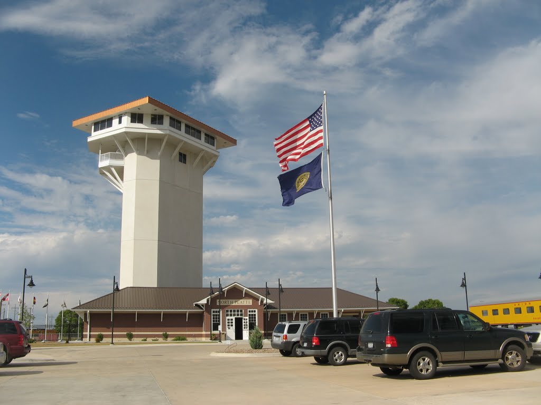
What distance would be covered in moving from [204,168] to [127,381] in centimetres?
5047

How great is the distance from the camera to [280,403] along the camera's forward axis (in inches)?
404

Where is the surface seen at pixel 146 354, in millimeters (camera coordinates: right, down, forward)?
(-7359, 8984, 29562)

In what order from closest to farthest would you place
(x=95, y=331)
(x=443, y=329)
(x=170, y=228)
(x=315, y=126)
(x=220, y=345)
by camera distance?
(x=443, y=329)
(x=315, y=126)
(x=220, y=345)
(x=95, y=331)
(x=170, y=228)

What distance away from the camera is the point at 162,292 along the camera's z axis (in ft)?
168

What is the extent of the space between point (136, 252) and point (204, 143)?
1650 cm

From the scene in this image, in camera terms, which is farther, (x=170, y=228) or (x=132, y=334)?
(x=170, y=228)

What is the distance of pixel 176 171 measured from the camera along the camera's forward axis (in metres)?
58.8

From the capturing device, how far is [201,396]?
11.5 meters

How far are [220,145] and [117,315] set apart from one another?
28.4 m

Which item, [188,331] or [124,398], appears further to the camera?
[188,331]

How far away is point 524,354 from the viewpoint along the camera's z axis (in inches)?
562

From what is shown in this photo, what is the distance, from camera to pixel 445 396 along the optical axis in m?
10.5

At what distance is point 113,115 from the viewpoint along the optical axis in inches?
2231

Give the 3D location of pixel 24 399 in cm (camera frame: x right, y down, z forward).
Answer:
(-557, 446, 1130)

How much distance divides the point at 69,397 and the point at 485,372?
1123cm

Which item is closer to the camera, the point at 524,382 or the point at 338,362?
the point at 524,382

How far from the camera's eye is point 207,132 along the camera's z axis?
208ft

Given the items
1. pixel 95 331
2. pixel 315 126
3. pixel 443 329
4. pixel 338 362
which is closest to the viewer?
pixel 443 329

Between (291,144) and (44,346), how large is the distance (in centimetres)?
2957

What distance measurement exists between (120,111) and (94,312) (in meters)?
22.3

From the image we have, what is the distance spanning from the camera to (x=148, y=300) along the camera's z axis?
48875 millimetres

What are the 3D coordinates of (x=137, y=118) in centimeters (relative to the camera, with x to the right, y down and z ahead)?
(-1505, -945, 5641)
